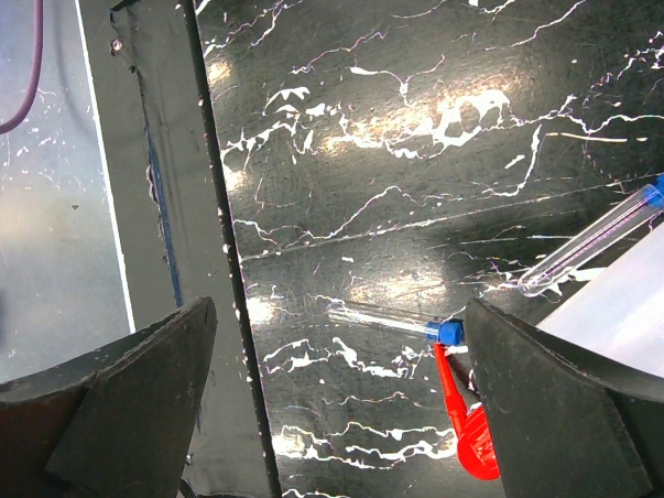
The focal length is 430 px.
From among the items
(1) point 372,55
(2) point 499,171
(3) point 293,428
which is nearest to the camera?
(2) point 499,171

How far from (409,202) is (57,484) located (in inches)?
8.56

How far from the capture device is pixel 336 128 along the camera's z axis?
27.7 cm

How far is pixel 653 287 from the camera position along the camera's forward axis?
16.1 centimetres

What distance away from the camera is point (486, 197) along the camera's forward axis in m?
0.234

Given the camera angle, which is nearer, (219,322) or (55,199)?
(219,322)

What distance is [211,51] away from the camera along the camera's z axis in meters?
0.324

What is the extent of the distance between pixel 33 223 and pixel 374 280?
1.277 ft

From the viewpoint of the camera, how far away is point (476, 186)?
0.236 metres

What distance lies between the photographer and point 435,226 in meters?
0.248

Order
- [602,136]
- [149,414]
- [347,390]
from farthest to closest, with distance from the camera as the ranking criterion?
[347,390] → [602,136] → [149,414]

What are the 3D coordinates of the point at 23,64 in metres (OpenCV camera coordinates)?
(-0.317, -0.190, 0.449)

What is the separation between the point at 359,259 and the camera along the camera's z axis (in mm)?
274

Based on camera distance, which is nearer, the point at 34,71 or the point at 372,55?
the point at 372,55

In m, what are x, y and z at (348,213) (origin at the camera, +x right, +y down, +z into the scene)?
(0.011, -0.023, 0.276)

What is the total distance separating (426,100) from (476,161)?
0.046m

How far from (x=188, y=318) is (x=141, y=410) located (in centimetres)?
3.3

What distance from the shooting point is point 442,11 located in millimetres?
239

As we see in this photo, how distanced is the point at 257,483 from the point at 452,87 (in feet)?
1.008

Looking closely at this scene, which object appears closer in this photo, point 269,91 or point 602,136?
point 602,136

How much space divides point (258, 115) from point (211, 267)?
11.9 cm

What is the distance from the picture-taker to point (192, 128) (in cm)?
33.7

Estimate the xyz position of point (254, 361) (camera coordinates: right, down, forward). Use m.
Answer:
(-0.058, 0.085, 0.324)
